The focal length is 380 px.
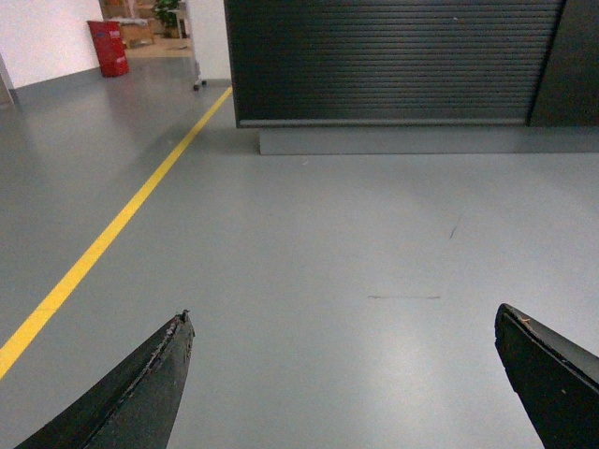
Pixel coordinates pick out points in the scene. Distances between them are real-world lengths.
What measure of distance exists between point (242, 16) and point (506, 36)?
3.560 feet

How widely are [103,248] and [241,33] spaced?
3.358 ft

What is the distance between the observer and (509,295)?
0.961 metres

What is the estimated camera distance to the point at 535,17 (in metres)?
1.508

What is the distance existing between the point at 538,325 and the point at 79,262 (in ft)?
4.013

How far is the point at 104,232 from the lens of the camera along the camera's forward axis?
1.216m

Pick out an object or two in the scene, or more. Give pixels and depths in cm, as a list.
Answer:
- checkout (393, 61): 158.7 cm

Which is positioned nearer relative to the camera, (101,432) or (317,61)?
(101,432)

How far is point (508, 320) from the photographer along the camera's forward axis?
0.305 feet

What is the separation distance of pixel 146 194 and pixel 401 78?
116.6cm

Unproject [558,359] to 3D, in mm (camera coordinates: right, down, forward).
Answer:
(51, 26, 76)

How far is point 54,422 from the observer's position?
0.212ft

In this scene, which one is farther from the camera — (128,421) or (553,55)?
(553,55)

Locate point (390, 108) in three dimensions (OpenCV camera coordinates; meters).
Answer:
(0.366, -0.551, 1.684)

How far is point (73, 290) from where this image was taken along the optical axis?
0.976 m

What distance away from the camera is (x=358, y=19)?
1513mm

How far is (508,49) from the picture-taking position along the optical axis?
1563mm

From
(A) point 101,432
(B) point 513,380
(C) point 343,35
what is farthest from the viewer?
(C) point 343,35
